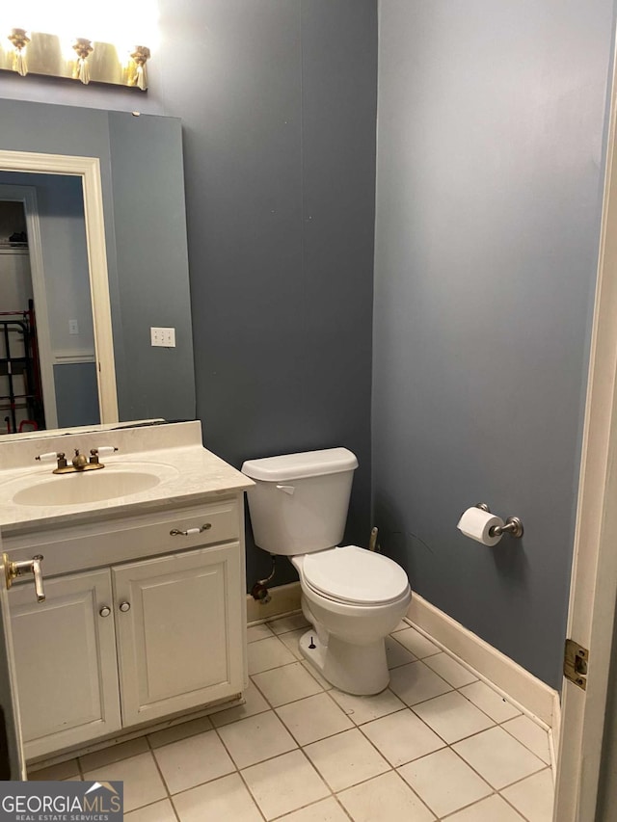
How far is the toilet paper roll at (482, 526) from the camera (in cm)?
201.8
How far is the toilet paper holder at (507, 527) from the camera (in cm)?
200.8
